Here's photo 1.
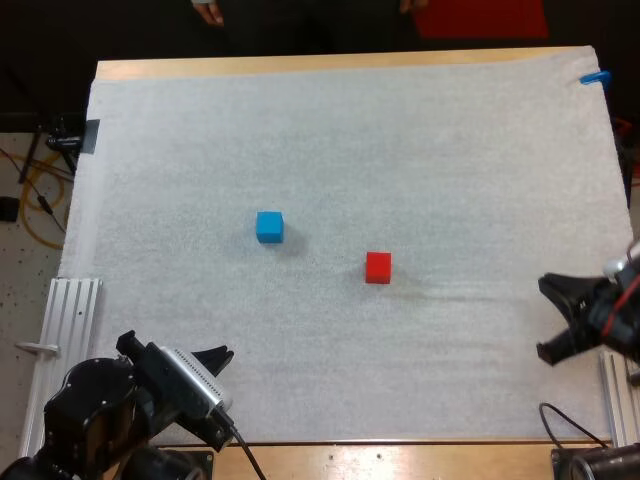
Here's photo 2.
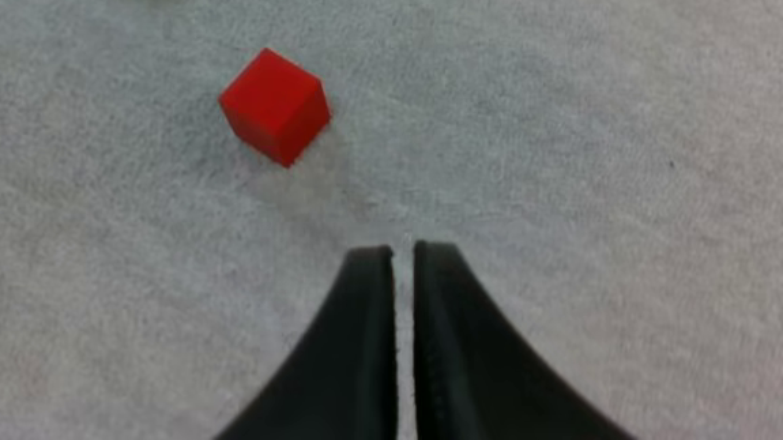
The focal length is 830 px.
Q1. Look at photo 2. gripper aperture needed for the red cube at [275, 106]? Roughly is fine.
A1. around 2 in

